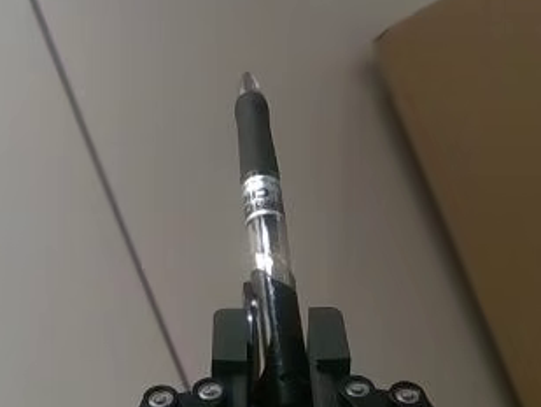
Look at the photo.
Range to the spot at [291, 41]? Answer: 75.0cm
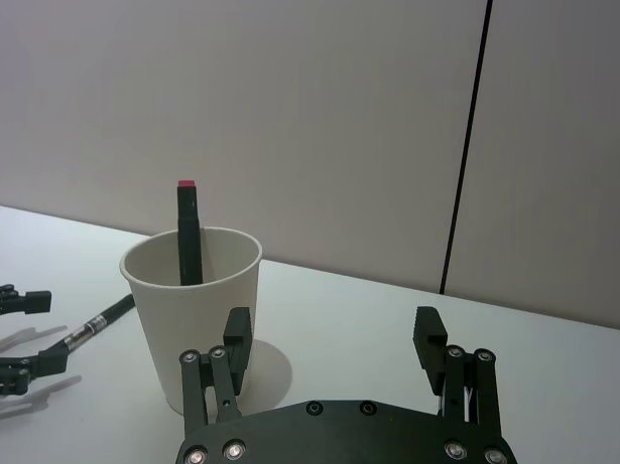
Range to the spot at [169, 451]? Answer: 25.0cm
